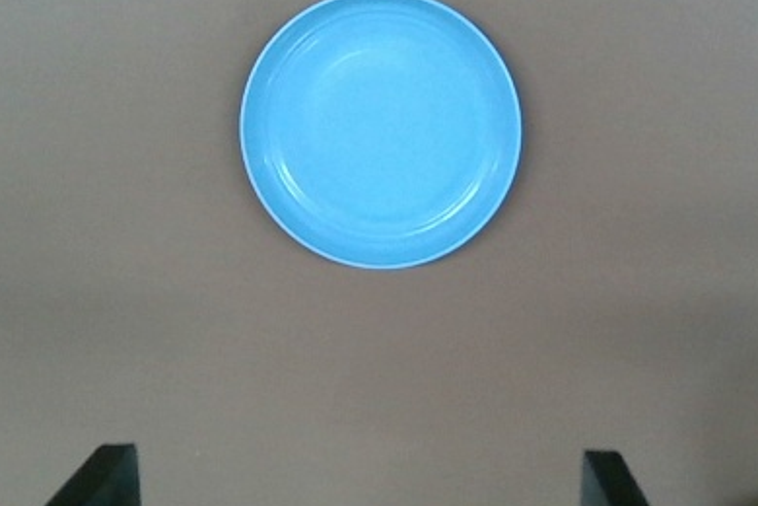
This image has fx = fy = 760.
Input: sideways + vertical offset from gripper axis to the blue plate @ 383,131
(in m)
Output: Left: 0.010 meters / up: 0.060 meters
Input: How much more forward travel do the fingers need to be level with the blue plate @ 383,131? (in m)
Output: 0.395 meters
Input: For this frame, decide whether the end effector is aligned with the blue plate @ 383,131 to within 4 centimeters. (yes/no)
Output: No
